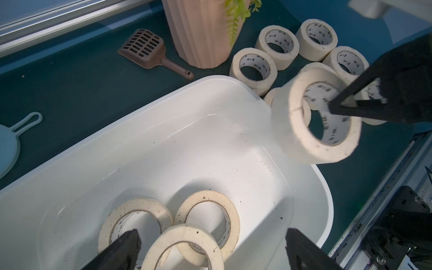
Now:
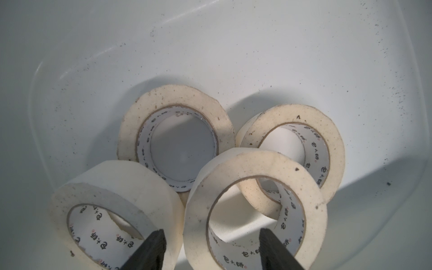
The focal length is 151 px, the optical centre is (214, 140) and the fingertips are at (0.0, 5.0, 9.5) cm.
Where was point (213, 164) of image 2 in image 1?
[154, 243]
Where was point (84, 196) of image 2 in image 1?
out of view
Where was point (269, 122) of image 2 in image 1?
[188, 205]
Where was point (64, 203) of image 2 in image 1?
out of view
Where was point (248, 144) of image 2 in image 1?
[178, 222]
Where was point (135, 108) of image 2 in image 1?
[108, 219]
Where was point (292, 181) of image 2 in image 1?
[196, 239]
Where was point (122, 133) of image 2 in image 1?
[100, 237]
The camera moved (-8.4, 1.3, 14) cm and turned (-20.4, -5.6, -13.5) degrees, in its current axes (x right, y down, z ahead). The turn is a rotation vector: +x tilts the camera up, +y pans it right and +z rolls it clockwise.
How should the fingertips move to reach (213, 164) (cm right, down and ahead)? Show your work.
Same point in image 1: (154, 243)
Lens distortion: small
Corrected for the turn = (154, 243) rotated by (20.4, 5.6, 13.5) degrees = (164, 164)
Disparity in x = 164 - 213 = -49 px
Pixels from centre = 164 - 214 = -50 px
Depth = (focal length * move right - pixels from centre * move ahead) / disparity = (151 * (-8.4) - (-50) * 14) / (-49) = (-1268.4 - (-700)) / (-49) = -568.4 / (-49) = 11.6 cm
Right of the camera = (x - centre x) * depth / focal length = (213 - 214) * 11.6 / 151 = -0.1 cm
Down from the camera = (y - centre y) * depth / focal length = (164 - 140) * 11.6 / 151 = 1.8 cm
Offset = (right, down, depth) - fingertips = (-0.1, 1.8, 11.6) - (0.0, 5.0, 9.5) = (-0.1, -3.2, 2.1) cm
Between the fingers? no
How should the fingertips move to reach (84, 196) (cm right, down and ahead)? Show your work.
Same point in image 1: out of view, so can't triangulate
Depth ≈ 11.1 cm
Right of the camera ≈ -9.5 cm
Down from the camera ≈ 3.8 cm
Offset = (right, down, depth) - fingertips = (-9.5, 3.8, 11.1) - (0.0, 5.0, 9.5) = (-9.5, -1.2, 1.6) cm
Between the fingers? no
